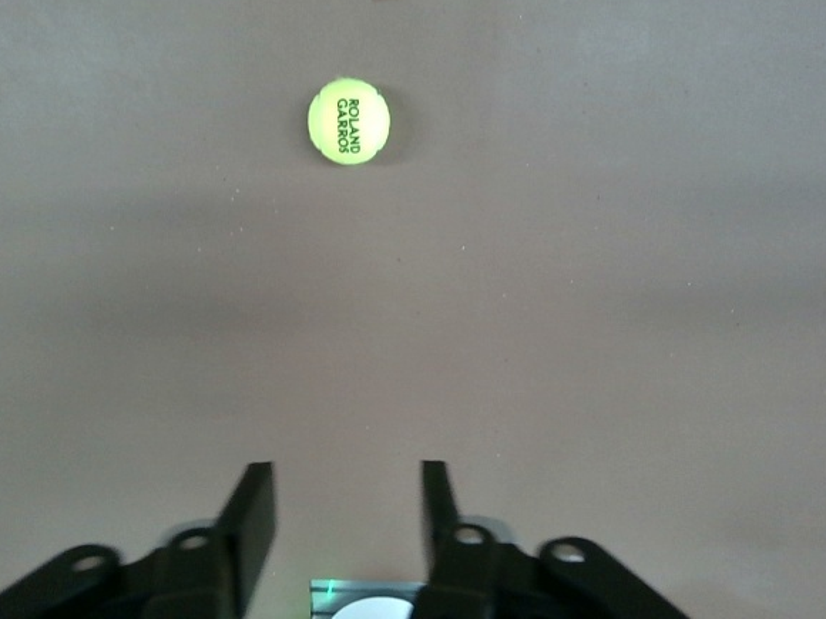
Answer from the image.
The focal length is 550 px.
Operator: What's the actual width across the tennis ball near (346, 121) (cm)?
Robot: 6.8
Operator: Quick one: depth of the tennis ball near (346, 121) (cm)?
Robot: 43.6
